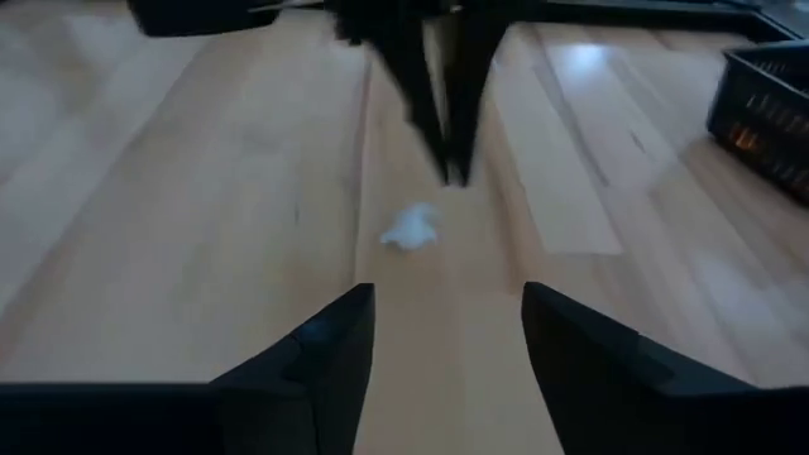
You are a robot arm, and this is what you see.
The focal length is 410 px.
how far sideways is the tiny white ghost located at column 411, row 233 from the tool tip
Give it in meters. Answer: 0.010 m left
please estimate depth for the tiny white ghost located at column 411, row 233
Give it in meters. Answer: 0.208 m
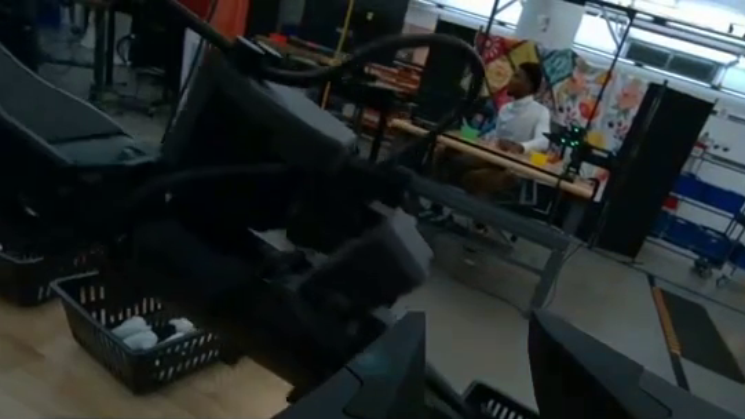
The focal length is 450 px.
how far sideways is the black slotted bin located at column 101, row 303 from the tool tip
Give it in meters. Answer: 0.290 m left
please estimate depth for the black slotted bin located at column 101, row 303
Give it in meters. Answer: 0.370 m
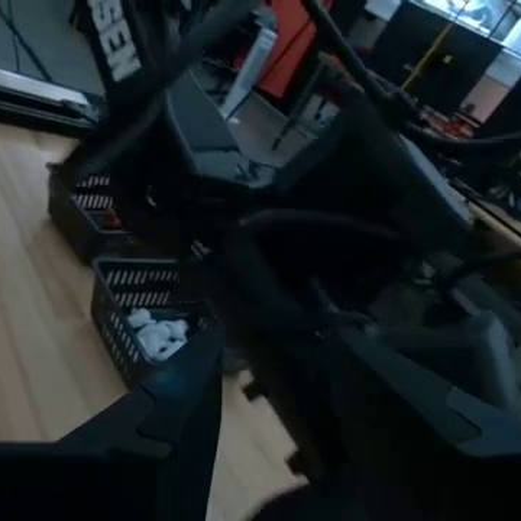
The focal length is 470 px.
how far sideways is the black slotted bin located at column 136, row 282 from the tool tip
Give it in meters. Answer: 0.094 m left
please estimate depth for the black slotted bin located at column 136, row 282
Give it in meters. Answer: 0.416 m
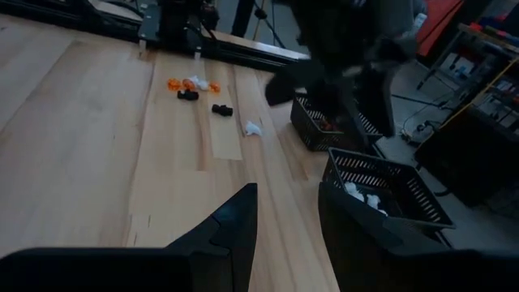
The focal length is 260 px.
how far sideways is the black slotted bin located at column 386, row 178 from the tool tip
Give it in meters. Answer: 0.189 m right
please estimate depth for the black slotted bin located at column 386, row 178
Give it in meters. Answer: 0.422 m
